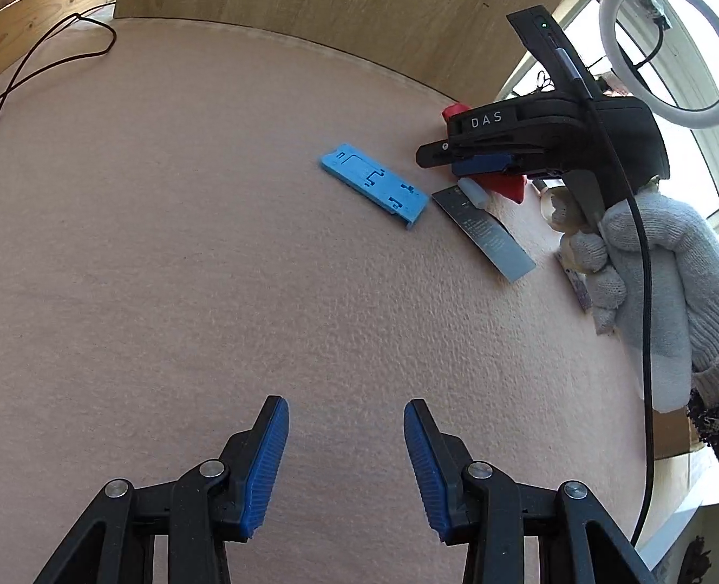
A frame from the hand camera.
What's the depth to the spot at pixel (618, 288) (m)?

roughly 0.141 metres

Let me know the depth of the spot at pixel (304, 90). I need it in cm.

roughly 26.0 centimetres

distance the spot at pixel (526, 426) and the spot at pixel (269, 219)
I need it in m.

roughly 0.208 metres

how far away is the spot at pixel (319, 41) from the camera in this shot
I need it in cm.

roughly 32.9 centimetres

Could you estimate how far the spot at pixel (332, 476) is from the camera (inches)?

roughly 5.2 inches

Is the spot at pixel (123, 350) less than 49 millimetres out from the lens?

no

